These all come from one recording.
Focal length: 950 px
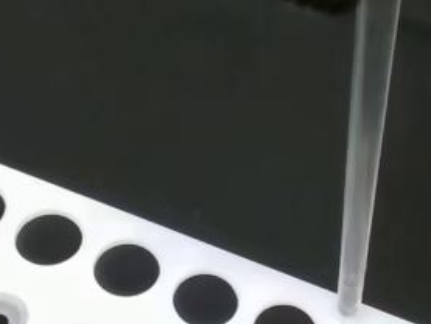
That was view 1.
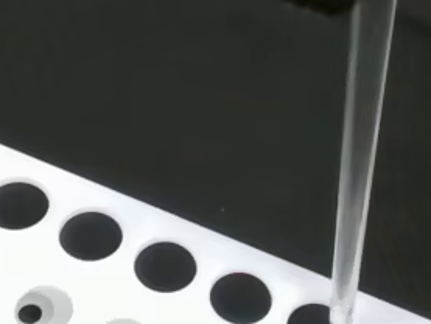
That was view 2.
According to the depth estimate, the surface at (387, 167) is 495 millimeters from the camera.
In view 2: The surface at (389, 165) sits 496 millimeters from the camera.
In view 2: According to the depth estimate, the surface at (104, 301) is 331 millimeters from the camera.
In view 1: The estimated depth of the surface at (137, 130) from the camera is 483 millimeters.
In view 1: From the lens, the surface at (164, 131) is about 485 millimeters away.
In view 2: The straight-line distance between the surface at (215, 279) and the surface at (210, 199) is 132 millimeters.
